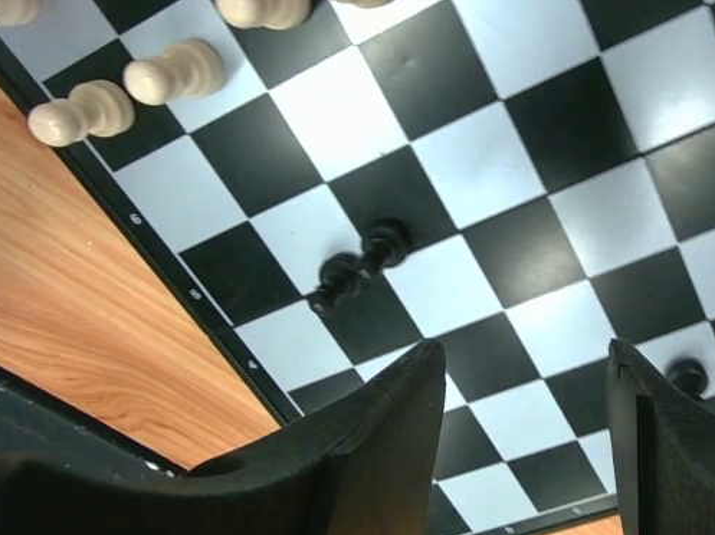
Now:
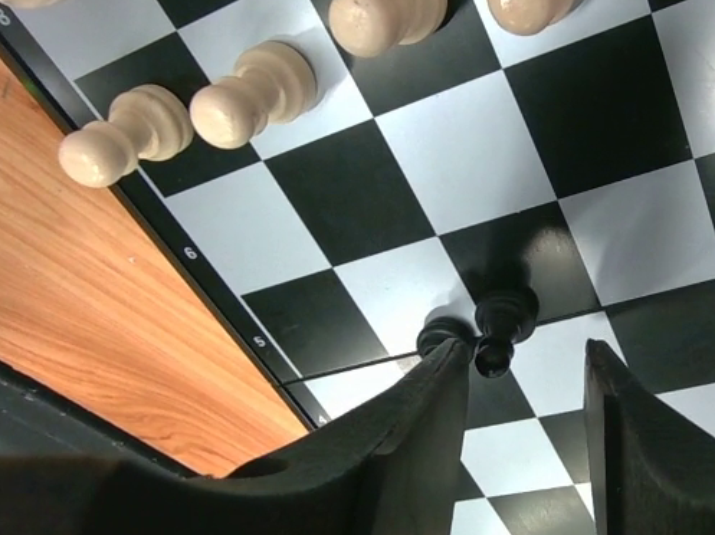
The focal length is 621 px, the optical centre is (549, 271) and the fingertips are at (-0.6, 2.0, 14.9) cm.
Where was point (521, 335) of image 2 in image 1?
[394, 257]
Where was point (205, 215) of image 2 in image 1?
[146, 184]
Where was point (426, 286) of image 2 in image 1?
[322, 227]
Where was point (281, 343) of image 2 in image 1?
[213, 294]
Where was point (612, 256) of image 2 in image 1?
[459, 187]
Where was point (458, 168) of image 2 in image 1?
[334, 126]
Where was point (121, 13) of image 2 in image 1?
[76, 26]
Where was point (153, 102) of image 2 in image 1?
[101, 90]
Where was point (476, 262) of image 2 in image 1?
[358, 202]
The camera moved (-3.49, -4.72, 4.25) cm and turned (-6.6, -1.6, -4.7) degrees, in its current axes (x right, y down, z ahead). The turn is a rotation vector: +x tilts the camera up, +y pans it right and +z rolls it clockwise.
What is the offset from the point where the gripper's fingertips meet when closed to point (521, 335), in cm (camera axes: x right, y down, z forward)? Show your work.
In image 1: (394, 257)
Lens distortion: small
Corrected for the turn = (394, 257) rotated by (6.6, 1.6, 4.7) degrees = (415, 173)
Disparity in y = 173 - 335 = -162 px
Pixels from centre = 173 - 271 = -98 px
Depth = (focal length * move down - pixels from centre * move ahead) / disparity = (621 * (-4.72) - (-98) * 4.25) / (-162) = (-2931.12 - (-416.5)) / (-162) = -2514.62 / (-162) = 15.5 cm
Right of the camera = (x - centre x) * depth / focal length = (521 - 549) * 15.5 / 621 = -0.7 cm
Down from the camera = (y - centre y) * depth / focal length = (335 - 271) * 15.5 / 621 = 1.6 cm
Offset = (right, down, depth) - fingertips = (-0.7, 1.6, 15.5) - (-0.6, 2.0, 14.9) = (-0.1, -0.4, 0.6) cm
Would the fingertips close on that exact spot? maybe
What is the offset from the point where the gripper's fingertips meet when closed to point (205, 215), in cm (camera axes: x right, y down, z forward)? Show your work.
In image 1: (146, 184)
Lens distortion: small
Corrected for the turn = (146, 184) rotated by (6.6, 1.6, 4.7) degrees = (172, 79)
Disparity in y = 79 - 215 = -136 px
Pixels from centre = 79 - 271 = -192 px
Depth = (focal length * move down - pixels from centre * move ahead) / disparity = (621 * (-4.72) - (-192) * 4.25) / (-136) = (-2931.12 - (-816)) / (-136) = -2115.12 / (-136) = 15.6 cm
Right of the camera = (x - centre x) * depth / focal length = (205 - 549) * 15.6 / 621 = -8.6 cm
Down from the camera = (y - centre y) * depth / focal length = (215 - 271) * 15.6 / 621 = -1.4 cm
Offset = (right, down, depth) - fingertips = (-8.6, -1.4, 15.6) - (-0.6, 2.0, 14.9) = (-8.0, -3.4, 0.7) cm
Would the fingertips close on that exact spot? no
